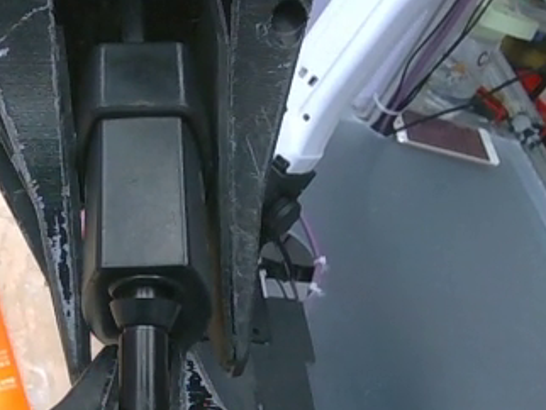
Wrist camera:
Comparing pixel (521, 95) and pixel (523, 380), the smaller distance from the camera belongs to pixel (523, 380).
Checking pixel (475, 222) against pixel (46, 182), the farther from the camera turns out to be pixel (475, 222).
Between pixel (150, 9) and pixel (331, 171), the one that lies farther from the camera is pixel (331, 171).
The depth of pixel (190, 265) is 12.0 cm.
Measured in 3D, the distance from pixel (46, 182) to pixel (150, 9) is 4.2 cm.
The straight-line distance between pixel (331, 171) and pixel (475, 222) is 19.4 cm.
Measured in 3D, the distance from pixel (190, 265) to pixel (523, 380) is 64.9 cm.
